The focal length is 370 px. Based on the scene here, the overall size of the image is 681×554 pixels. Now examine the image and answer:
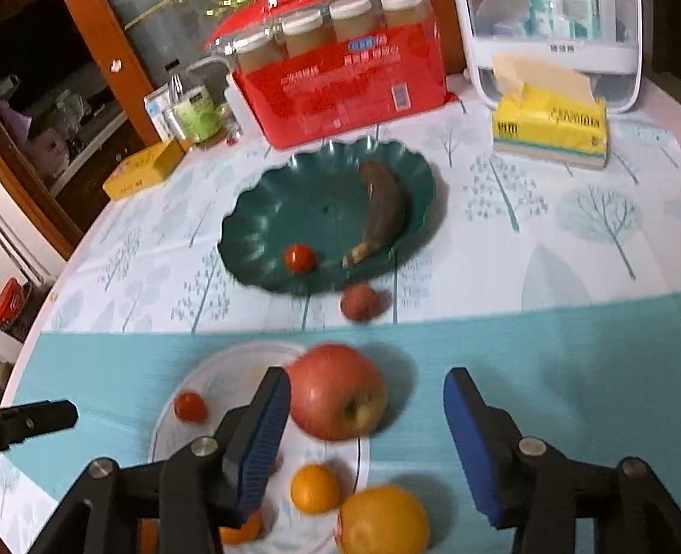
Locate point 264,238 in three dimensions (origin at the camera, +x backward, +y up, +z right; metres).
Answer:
(-0.403, 0.042, -0.085)

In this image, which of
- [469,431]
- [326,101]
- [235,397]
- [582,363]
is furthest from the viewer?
[326,101]

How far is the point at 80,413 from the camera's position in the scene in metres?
0.33

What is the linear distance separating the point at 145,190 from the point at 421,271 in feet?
1.98

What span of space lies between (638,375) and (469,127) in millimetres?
368

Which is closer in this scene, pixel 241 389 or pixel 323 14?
pixel 241 389

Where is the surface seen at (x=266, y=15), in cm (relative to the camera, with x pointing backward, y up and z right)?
(-38.6, 34.0, -10.3)

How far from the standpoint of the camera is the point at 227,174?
1.824 feet

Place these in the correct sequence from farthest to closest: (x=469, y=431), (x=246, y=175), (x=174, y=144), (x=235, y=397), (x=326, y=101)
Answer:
1. (x=174, y=144)
2. (x=246, y=175)
3. (x=326, y=101)
4. (x=235, y=397)
5. (x=469, y=431)

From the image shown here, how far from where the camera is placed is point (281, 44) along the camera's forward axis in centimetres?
41.4

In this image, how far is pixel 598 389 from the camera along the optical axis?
19.5 centimetres

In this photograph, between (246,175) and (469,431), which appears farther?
(246,175)

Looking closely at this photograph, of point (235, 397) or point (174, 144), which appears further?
point (174, 144)

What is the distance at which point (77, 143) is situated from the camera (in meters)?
1.27

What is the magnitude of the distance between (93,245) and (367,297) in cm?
59.6

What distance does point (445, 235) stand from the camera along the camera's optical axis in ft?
1.08

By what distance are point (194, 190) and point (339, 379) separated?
1.574 ft

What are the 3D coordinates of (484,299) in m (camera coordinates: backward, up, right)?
(-0.273, -0.018, 0.113)

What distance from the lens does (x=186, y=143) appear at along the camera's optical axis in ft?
2.26

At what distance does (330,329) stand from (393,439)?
10.8cm

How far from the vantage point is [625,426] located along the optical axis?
0.564 feet

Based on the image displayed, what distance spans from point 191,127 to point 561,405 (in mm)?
718

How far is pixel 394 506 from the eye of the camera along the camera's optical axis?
16.2cm
